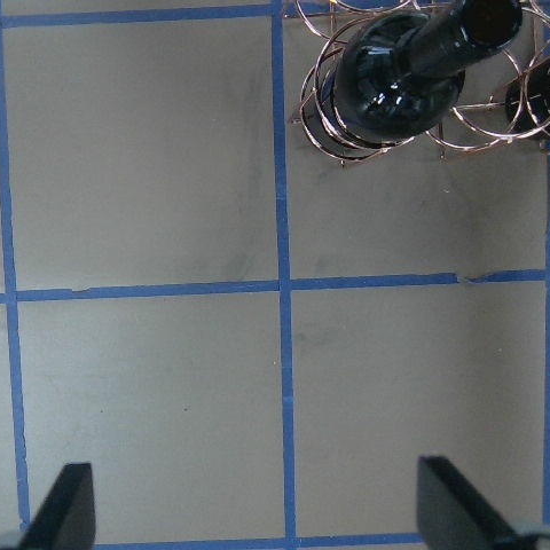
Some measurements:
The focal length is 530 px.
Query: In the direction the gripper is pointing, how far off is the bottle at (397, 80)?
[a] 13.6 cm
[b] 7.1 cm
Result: [a]
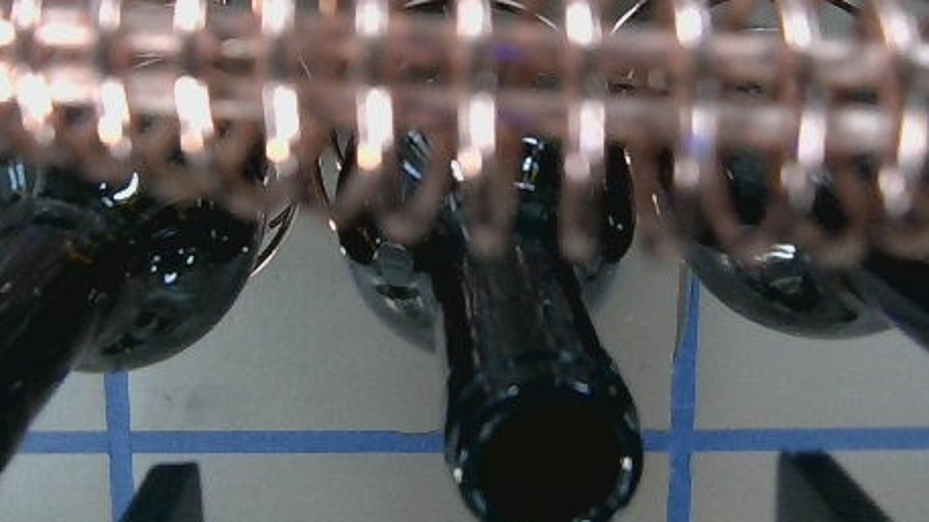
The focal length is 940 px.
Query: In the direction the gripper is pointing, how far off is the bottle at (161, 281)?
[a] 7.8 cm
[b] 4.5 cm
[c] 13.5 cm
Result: [b]
